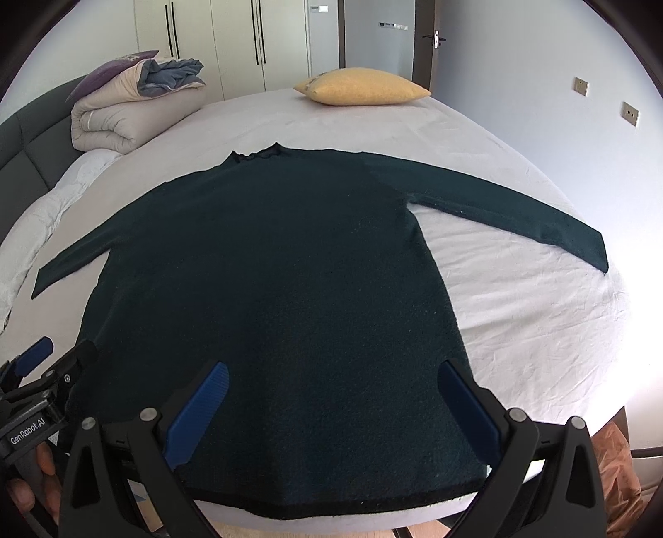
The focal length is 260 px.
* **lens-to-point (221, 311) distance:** 23 cm.
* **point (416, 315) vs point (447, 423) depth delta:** 6 cm.
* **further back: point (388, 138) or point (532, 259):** Point (388, 138).
